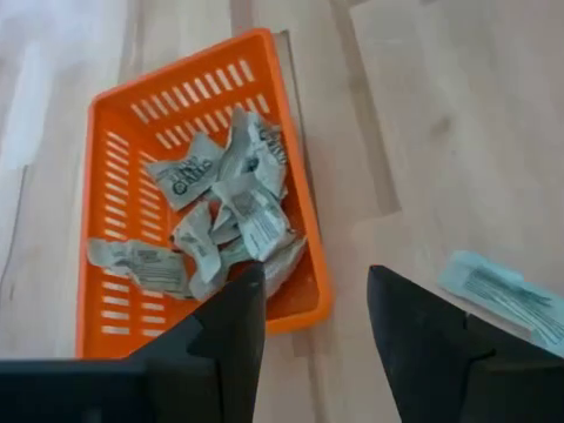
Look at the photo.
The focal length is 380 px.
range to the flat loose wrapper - 16.0 centimeters
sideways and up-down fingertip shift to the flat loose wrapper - right 9.1 centimeters, down 3.2 centimeters
